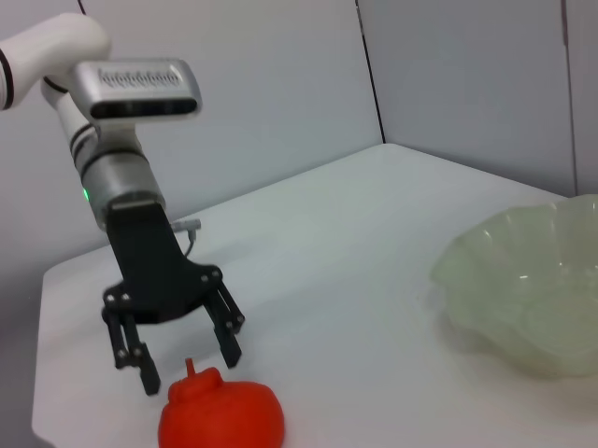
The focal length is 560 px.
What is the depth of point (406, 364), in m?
0.460
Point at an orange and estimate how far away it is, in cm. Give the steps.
Location: (221, 416)
Edges: (166, 403), (279, 403)
Span in pixels = 279 - 166 = 113 px
Real span ≈ 7.9 cm
Distance = focal length · real span / span in pixels = 560 · 7.9 / 113 = 39.2 cm
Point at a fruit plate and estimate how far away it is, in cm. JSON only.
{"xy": [524, 281], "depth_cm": 50.6}
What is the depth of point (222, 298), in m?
0.454
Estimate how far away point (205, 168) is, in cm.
90.3
